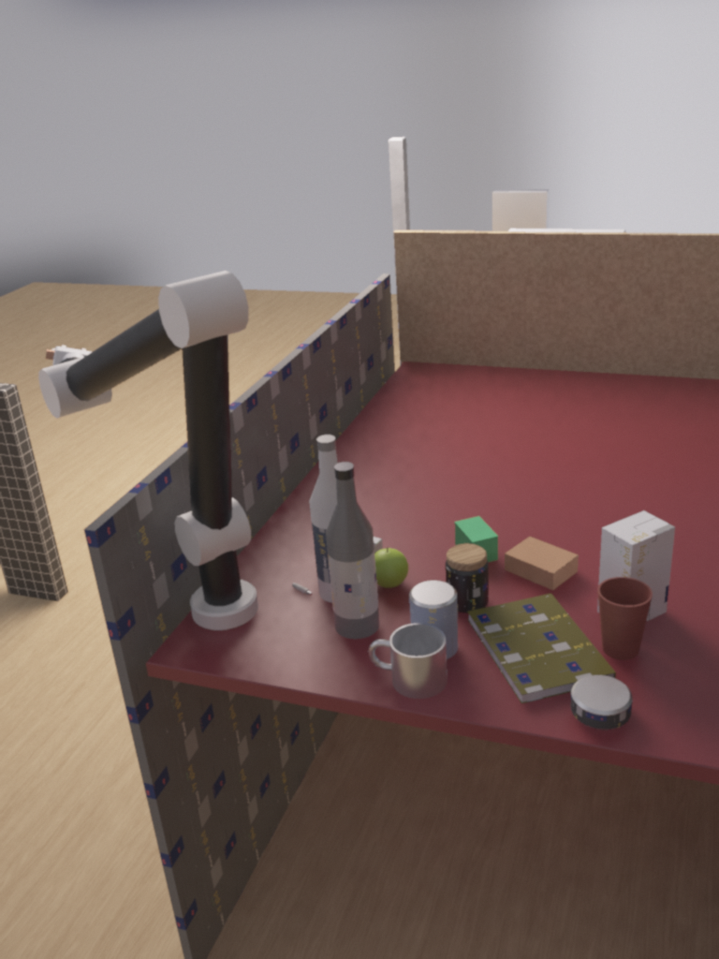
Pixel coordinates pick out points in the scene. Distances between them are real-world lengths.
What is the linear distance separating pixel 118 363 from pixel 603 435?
1189 mm

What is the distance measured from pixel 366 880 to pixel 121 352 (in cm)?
131.8

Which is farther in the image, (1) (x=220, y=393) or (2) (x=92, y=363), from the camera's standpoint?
(2) (x=92, y=363)

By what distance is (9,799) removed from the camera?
2.365 metres

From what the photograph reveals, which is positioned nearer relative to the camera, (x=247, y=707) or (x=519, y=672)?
(x=519, y=672)

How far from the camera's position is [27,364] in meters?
5.399

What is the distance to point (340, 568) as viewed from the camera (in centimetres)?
148.5

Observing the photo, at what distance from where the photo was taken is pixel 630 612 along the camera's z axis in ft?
4.576

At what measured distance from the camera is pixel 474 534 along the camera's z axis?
171.7 cm

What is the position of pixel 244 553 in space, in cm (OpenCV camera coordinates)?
(-22.3, 14.5, 180.9)

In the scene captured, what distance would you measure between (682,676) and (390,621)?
47.2cm

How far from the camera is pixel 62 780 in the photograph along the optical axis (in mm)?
2411

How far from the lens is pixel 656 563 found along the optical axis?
1.487 metres

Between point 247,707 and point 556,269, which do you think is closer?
point 247,707

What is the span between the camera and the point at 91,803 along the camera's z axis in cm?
233.5

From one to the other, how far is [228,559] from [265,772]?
776 mm

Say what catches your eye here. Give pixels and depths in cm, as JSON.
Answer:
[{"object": "cup", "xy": [623, 618], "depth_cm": 140.4}, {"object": "block", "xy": [477, 536], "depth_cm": 171.0}]

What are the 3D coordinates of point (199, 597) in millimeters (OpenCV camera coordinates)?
(-278, 206, 1621)
